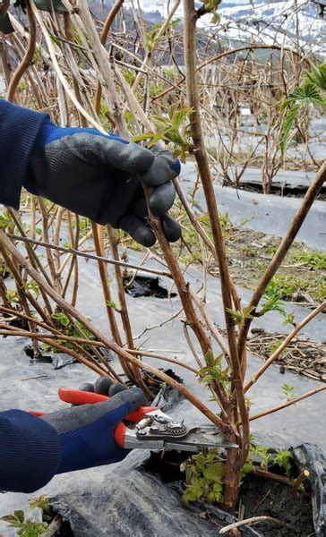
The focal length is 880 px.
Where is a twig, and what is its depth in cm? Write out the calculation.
Location: (249, 523)
Endpoints: (219, 530), (280, 520)
Span in the image = √((280 - 219)² + (530 - 520)²) = 62 px
Actual span ≈ 6.1 cm
Distance from the camera = focal length × actual span / span in the image = 880 × 6.1 / 62 = 86.6 cm
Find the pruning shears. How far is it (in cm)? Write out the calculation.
Location: (153, 427)
Endpoints: (60, 398), (237, 447)
Span in the image = √((237 - 60)² + (447 - 398)²) = 184 px
Actual span ≈ 18.7 cm
Distance from the camera = focal length × actual span / span in the image = 880 × 18.7 / 184 = 89.4 cm
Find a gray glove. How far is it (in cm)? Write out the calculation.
Location: (105, 178)
Endpoints: (33, 149), (171, 205)
Span in the image = √((171 - 33)² + (205 - 149)²) = 149 px
Actual span ≈ 15.0 cm
Distance from the camera = focal length × actual span / span in the image = 880 × 15.0 / 149 = 88.6 cm
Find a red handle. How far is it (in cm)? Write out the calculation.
Location: (99, 398)
Endpoints: (58, 391), (158, 409)
Span in the image = √((158 - 58)² + (409 - 391)²) = 102 px
Actual span ≈ 11.1 cm
Distance from the camera = focal length × actual span / span in the image = 880 × 11.1 / 102 = 95.8 cm
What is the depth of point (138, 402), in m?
0.929
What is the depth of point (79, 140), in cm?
84.0
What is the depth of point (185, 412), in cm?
110.1
